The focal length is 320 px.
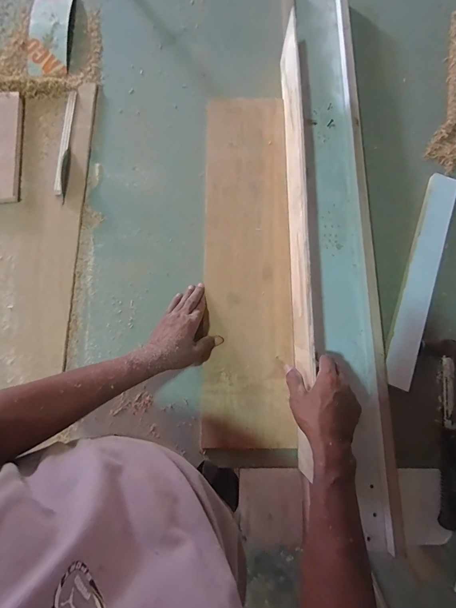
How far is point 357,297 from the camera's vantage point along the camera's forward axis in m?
0.613

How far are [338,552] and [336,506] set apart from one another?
0.139 ft

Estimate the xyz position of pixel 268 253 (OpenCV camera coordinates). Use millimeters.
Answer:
(80, -101, 641)

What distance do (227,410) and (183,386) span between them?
0.300 ft

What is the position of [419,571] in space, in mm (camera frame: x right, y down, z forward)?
(757, 1057, 1272)

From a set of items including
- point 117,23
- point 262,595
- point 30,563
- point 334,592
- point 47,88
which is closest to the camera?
point 30,563

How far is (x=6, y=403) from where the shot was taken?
1.133ft

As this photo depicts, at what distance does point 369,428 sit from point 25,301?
0.666 metres

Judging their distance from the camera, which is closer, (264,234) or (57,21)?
(264,234)

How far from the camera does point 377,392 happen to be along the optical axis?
1.850ft

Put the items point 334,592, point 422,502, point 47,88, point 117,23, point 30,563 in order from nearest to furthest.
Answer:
point 30,563 < point 334,592 < point 422,502 < point 47,88 < point 117,23

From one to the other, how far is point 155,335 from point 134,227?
25.0 cm

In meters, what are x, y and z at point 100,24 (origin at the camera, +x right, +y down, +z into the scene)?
(-0.308, -0.673, 0.775)

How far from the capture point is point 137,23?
0.781m

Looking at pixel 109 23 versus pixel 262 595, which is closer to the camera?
pixel 109 23

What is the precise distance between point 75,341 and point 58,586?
0.455m

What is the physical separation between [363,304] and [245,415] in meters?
0.301

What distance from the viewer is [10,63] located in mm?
736

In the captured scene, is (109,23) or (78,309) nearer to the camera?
(78,309)

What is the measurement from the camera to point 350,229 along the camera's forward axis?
0.647m

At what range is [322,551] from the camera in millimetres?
363

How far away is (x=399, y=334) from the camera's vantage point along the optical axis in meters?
0.606

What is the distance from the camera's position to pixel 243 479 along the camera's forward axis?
22.12 inches
